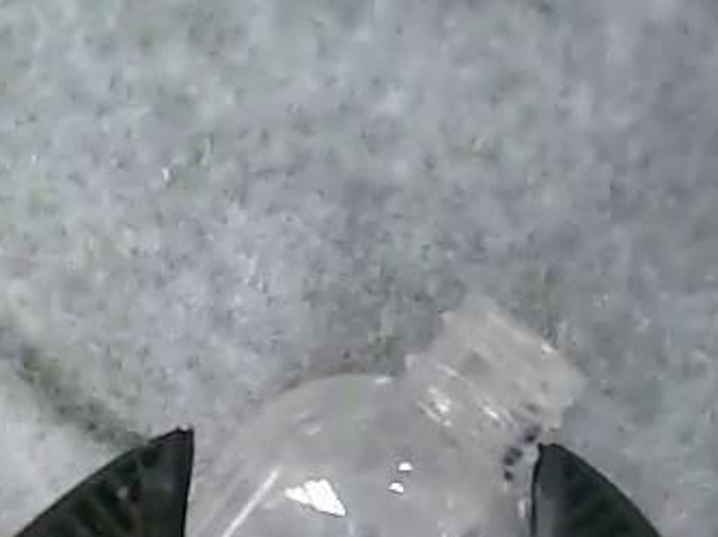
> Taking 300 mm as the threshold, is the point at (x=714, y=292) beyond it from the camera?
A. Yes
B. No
B
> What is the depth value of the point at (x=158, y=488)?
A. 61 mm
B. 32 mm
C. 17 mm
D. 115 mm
D
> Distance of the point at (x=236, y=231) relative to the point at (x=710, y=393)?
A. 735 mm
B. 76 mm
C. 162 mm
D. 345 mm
B
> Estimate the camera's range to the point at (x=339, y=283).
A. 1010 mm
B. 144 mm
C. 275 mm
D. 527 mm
B
